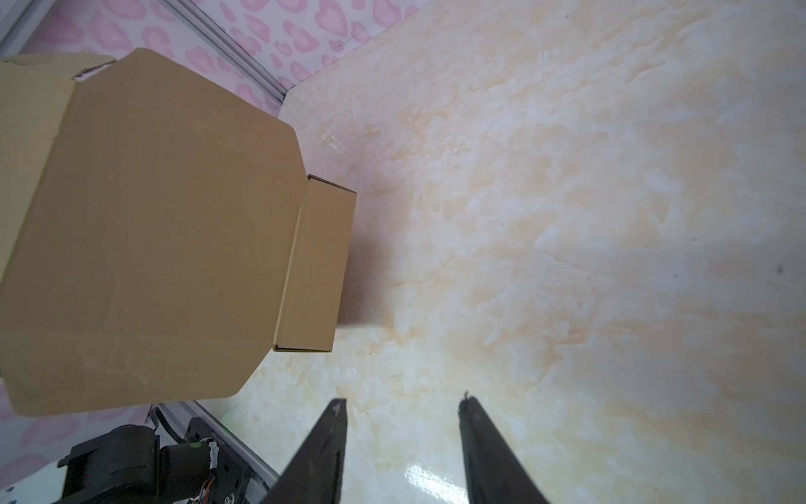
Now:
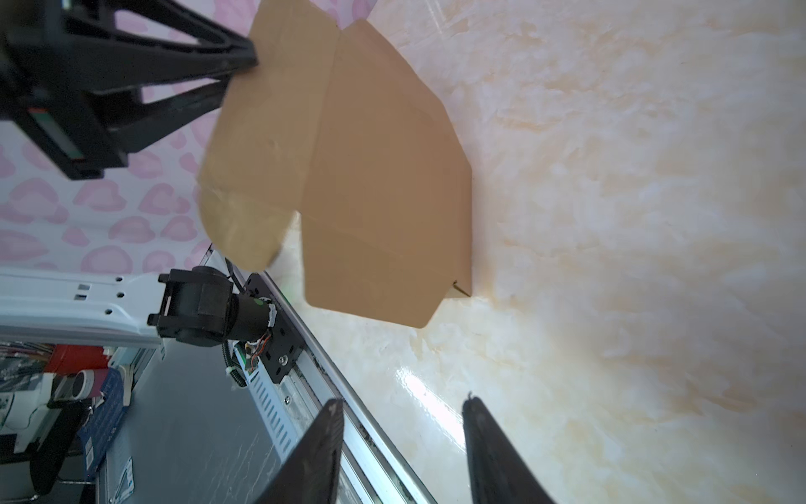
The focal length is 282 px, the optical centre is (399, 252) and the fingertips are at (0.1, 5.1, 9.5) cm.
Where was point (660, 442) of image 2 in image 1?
[547, 400]
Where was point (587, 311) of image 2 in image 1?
[463, 312]
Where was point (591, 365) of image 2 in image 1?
[479, 358]
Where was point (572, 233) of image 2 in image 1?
[436, 256]
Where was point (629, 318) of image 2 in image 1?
[491, 304]
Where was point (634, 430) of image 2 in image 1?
[527, 399]
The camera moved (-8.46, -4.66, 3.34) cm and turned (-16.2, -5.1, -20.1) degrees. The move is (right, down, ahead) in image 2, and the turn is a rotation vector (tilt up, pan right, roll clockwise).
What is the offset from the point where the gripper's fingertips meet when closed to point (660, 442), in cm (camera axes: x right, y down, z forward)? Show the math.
Match in image 1: (547, 400)
Lens distortion: small
With the camera's turn undone = (547, 400) rotated by (16.2, 5.1, 20.1) degrees = (517, 355)
Disparity in x = 517 - 660 = -143 px
Pixels from centre = 517 - 399 = 118 px
Depth = (focal length * move right - pixels from centre * move ahead) / disparity = (282 * (-8.46) - 118 * 3.34) / (-143) = (-2385.72 - 394.12) / (-143) = -2779.84 / (-143) = 19.4 cm
Right of the camera ≈ 18.0 cm
Down from the camera ≈ 12.2 cm
From the fingertips = (right, down, depth) - fingertips = (18.0, 12.2, 19.4) - (0.1, 5.1, 9.5) = (17.9, 7.1, 9.9) cm
Would the fingertips close on that exact spot? no
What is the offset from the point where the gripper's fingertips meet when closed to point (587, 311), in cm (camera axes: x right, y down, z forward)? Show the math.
Match in image 1: (463, 312)
Lens distortion: small
With the camera's turn undone = (463, 312) rotated by (16.2, 5.1, 20.1) degrees = (477, 256)
Disparity in x = 477 - 587 = -110 px
Pixels from centre = 477 - 399 = 78 px
Depth = (focal length * move right - pixels from centre * move ahead) / disparity = (282 * (-8.46) - 78 * 3.34) / (-110) = (-2385.72 - 260.52) / (-110) = -2646.24 / (-110) = 24.1 cm
Right of the camera ≈ 16.0 cm
Down from the camera ≈ 4.6 cm
From the fingertips = (right, down, depth) - fingertips = (16.0, 4.6, 24.1) - (0.1, 5.1, 9.5) = (15.9, -0.5, 14.6) cm
Would the fingertips close on that exact spot? no
